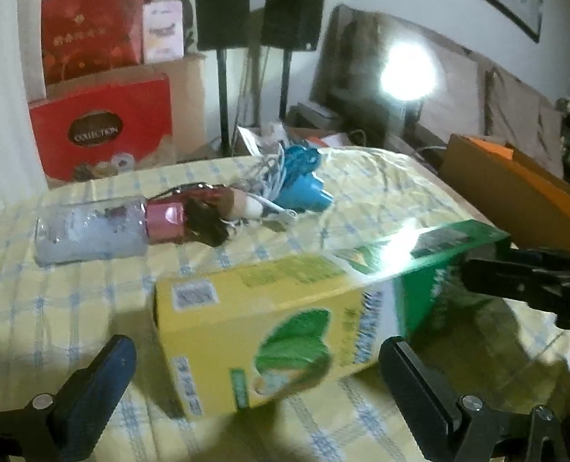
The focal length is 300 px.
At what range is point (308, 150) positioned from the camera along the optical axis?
0.249 metres

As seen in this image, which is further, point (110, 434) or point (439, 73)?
point (439, 73)

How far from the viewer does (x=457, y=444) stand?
0.052m

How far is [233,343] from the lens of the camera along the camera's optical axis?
0.347 feet

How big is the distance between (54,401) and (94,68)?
0.651 meters

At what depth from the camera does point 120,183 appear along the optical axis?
287mm

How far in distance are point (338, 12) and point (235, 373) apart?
122.2 centimetres

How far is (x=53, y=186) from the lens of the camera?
0.491 meters

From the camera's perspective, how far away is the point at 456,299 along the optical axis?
15.8 cm

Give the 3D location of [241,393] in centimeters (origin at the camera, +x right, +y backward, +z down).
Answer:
(-1.8, -11.5, 7.0)

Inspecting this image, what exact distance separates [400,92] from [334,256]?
2.301 ft

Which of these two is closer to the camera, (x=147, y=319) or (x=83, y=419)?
(x=83, y=419)

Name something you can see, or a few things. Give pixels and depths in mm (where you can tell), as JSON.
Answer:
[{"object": "orange-brown box", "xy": [517, 194]}, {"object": "long yellow-and-green toothpaste box", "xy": [283, 325], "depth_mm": 112}, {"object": "clear bottle", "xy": [93, 232]}]

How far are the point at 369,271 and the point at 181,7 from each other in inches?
28.31

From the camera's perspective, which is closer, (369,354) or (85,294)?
(369,354)

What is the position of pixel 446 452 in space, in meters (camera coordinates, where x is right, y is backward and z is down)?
(0.044, -0.053, 0.055)

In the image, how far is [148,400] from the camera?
126 mm

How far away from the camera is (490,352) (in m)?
0.169
